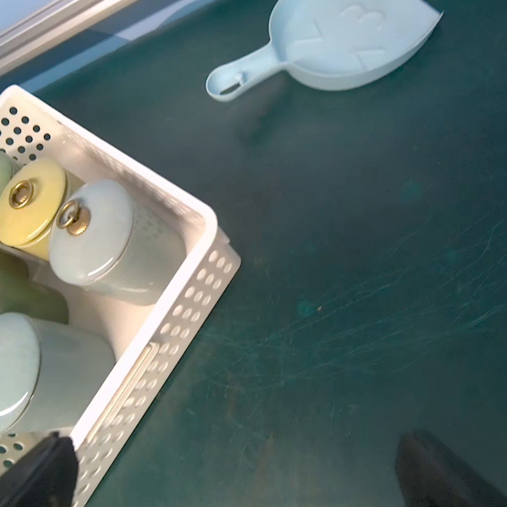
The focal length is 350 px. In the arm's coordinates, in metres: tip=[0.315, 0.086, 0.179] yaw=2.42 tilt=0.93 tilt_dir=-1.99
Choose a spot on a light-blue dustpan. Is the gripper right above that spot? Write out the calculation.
Light-blue dustpan: at (350, 37)
Going straight down, the gripper lands at: (322, 440)
Error right in the picture: about 0.061 m
Error up in the picture: about 0.323 m
Picture right, in the arm's axes = (cos(yaw), sin(yaw)) = (cos(2.42), sin(2.42)) = (-0.751, 0.661)
Picture up, in the arm's axes = (-sin(yaw), cos(yaw)) = (-0.661, -0.751)
Move = error right * picture right + error up * picture up = 0.061 * (-0.751, 0.661) + 0.323 * (-0.661, -0.751) = (-0.259, -0.202) m
Target = tip + move = (0.315, 0.086) + (-0.259, -0.202) = (0.056, -0.116) m
Length of the move = sqrt((-0.259)^2 + (-0.202)^2) = 0.328 m
Lined up (within 0.02 m)? 0.328 >= 0.02, so no
